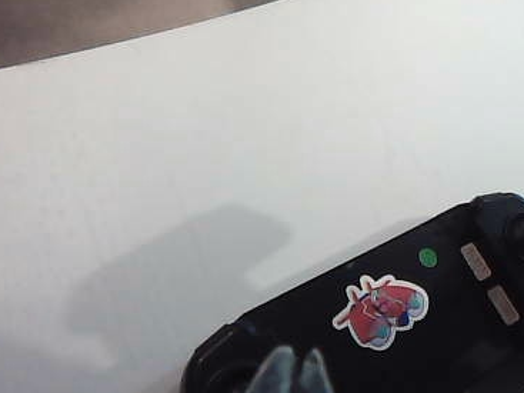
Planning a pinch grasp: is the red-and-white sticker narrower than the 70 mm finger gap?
yes
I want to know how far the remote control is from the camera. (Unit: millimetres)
306 mm from the camera.
